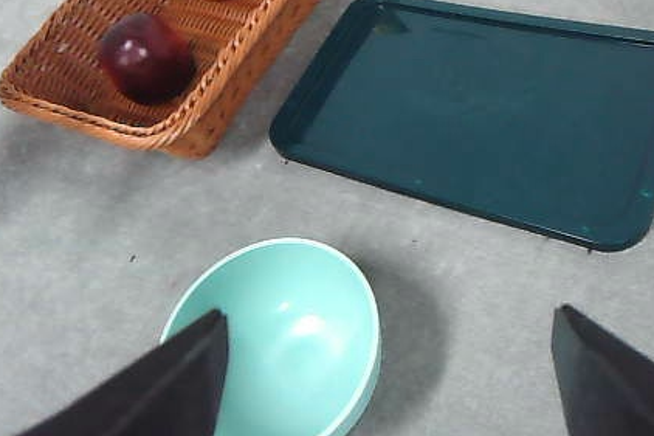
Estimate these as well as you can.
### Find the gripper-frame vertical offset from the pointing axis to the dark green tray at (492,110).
Move the gripper 0.064 meters down.

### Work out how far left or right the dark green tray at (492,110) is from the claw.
Around 0.069 meters to the right.

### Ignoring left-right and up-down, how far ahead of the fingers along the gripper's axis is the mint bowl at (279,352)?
0.235 meters in the pointing direction.

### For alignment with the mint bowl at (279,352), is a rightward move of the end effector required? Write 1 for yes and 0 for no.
0

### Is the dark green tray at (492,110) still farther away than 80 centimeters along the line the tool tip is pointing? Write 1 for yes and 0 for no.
0

